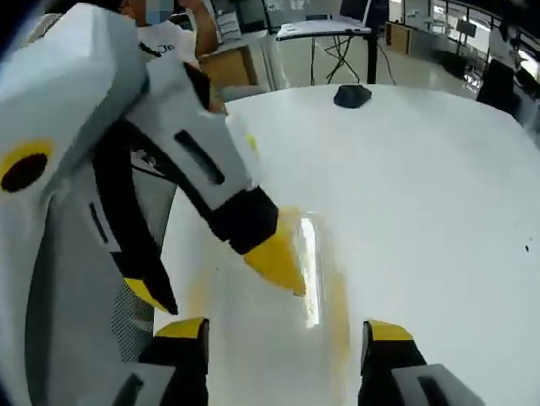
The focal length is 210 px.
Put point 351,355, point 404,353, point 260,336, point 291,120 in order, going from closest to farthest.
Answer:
point 404,353
point 351,355
point 260,336
point 291,120

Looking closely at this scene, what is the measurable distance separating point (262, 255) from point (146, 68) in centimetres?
9.5

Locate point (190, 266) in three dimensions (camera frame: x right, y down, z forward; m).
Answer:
(-0.101, 0.078, 0.239)

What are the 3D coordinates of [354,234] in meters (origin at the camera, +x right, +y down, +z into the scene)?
(0.098, 0.035, 0.225)

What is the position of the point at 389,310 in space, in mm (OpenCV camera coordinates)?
(121, 108, 167)

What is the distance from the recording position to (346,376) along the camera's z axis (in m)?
0.137

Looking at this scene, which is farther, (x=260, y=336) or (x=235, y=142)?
(x=260, y=336)

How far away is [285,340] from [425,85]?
10.388 feet

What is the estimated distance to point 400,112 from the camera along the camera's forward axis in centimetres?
35.7

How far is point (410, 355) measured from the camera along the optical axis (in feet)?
0.175

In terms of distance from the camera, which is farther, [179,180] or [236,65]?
[236,65]

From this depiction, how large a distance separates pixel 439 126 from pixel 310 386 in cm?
51.2

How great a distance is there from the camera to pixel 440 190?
0.233 metres

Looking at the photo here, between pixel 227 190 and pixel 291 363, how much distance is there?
0.589 feet

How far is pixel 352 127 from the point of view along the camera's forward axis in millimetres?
341

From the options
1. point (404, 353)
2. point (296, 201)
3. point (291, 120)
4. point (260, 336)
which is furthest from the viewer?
point (291, 120)

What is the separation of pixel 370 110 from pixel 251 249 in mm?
413

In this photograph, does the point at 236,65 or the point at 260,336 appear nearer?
the point at 260,336

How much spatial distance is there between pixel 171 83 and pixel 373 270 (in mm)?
231

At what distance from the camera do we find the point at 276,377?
15.0cm

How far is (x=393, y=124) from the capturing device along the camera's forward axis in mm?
334

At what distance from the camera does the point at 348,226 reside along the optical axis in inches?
9.16

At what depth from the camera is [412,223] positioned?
21.6cm
